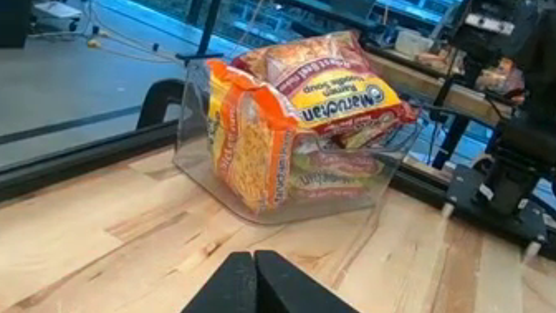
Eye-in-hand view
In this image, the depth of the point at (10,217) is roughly 38.1 cm.
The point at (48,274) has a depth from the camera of 34.0 cm.
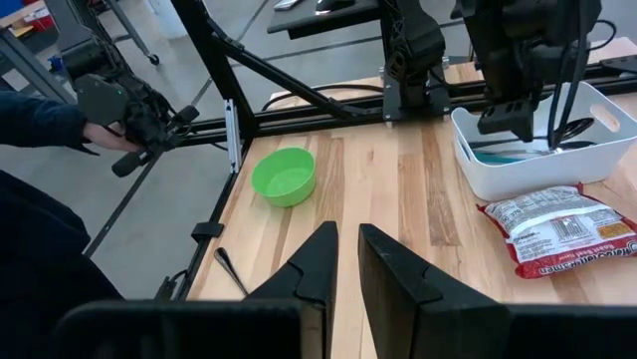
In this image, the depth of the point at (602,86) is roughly 54.6 cm.
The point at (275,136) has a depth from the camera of 72.7 cm.
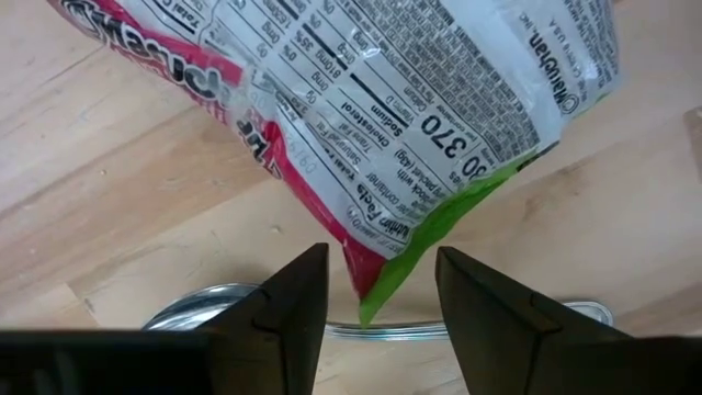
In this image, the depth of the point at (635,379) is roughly 4.1 cm.
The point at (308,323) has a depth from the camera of 7.8 cm.
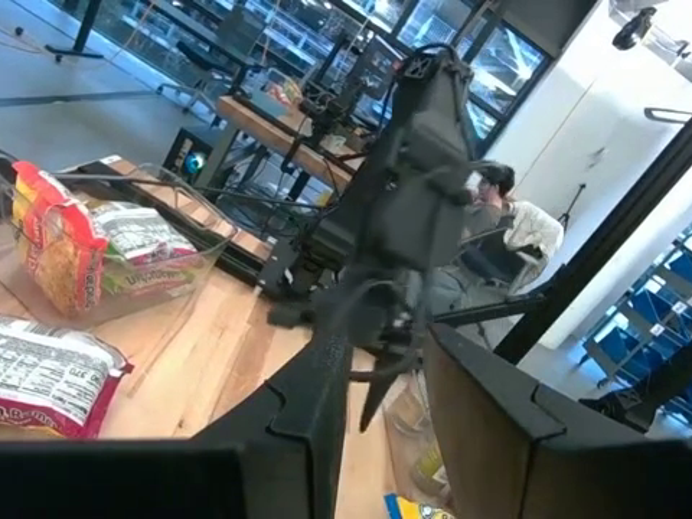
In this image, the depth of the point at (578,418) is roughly 6.3 cm.
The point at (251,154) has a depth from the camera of 288.5 cm.
